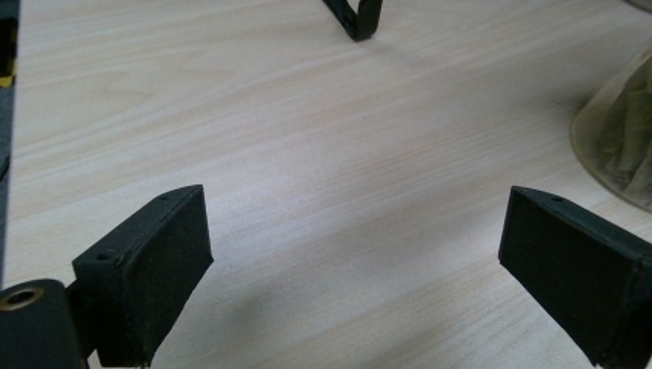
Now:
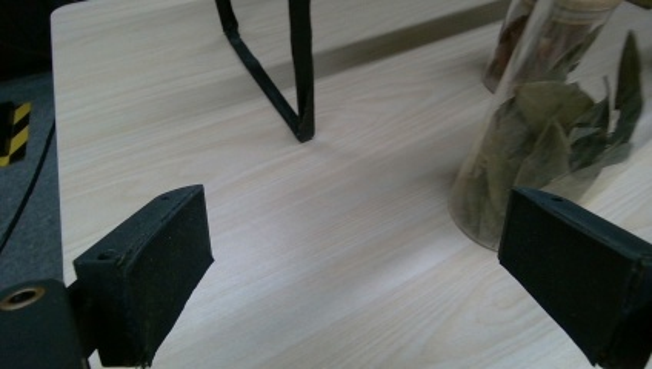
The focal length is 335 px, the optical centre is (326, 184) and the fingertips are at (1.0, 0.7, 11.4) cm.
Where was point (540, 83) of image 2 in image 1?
out of view
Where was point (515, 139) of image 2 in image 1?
out of view
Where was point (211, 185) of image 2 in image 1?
[228, 85]
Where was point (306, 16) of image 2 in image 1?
out of view
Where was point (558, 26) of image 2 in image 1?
out of view
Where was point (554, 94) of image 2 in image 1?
out of view
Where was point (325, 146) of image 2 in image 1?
[389, 49]
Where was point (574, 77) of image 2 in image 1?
out of view
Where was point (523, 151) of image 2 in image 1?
out of view
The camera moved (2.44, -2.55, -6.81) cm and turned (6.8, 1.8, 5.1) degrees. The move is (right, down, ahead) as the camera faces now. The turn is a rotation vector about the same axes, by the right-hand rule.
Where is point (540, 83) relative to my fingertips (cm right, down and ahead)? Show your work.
Match in image 1: out of view, so can't triangulate
Depth by eye ≈ 14.1 cm
Right of the camera = (x − centre x) × depth ÷ focal length = (540 − 326) × 14.1 ÷ 335 = 9.0 cm
Down from the camera = (y − centre y) × depth ÷ focal length = (83 − 184) × 14.1 ÷ 335 = -4.3 cm
Offset = (right, down, depth) − fingertips = (9.0, -4.3, 14.1) − (1.0, 0.7, 11.4) = (8.0, -5.0, 2.7) cm
Is that point where the fingertips would close? no
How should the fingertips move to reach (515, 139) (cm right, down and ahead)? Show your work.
Match in image 1: out of view, so can't triangulate
Depth by eye ≈ 15.9 cm
Right of the camera = (x − centre x) × depth ÷ focal length = (515 − 326) × 15.9 ÷ 335 = 9.0 cm
Down from the camera = (y − centre y) × depth ÷ focal length = (139 − 184) × 15.9 ÷ 335 = -2.1 cm
Offset = (right, down, depth) − fingertips = (9.0, -2.1, 15.9) − (1.0, 0.7, 11.4) = (8.0, -2.8, 4.5) cm
Is that point where the fingertips would close? no
